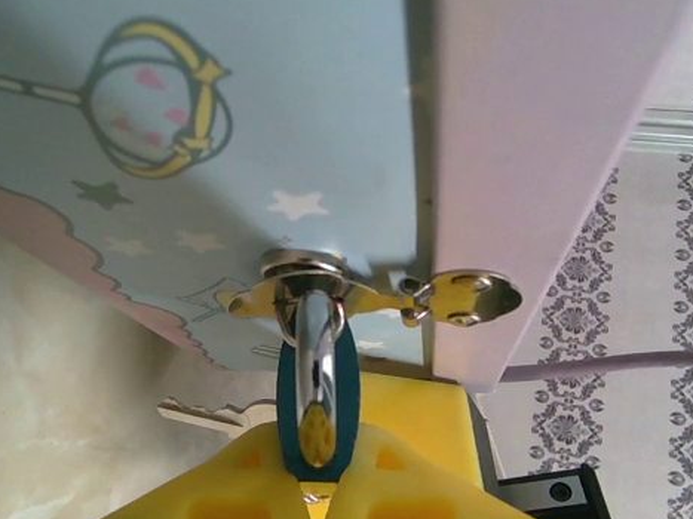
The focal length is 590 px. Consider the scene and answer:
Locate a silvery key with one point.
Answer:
(202, 414)

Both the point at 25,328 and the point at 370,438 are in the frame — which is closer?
the point at 370,438

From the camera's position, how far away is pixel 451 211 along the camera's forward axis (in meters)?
0.067

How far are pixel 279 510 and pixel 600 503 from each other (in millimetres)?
128

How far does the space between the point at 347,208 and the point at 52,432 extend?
9.0 cm

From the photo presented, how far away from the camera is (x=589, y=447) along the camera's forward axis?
2.025ft

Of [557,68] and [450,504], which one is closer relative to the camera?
[557,68]

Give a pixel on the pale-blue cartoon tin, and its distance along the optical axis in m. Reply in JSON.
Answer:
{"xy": [146, 28], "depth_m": 0.048}

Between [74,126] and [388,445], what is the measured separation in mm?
60

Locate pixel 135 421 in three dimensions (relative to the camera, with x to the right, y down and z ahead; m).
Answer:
(-0.056, 0.043, 0.151)

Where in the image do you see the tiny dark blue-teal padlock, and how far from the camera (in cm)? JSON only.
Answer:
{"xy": [318, 407], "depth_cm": 7.3}

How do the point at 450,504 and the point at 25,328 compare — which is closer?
the point at 450,504

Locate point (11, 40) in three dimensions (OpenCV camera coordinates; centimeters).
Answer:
(-3.0, -2.0, 5.1)

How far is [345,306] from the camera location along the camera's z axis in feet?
0.290

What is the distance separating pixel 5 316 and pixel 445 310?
78 millimetres

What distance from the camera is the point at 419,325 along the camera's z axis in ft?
0.322

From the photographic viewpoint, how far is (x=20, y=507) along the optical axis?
11.2 centimetres

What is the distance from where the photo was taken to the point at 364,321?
4.04 inches

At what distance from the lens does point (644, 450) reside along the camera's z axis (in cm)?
60.9

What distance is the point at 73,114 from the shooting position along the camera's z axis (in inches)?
2.33
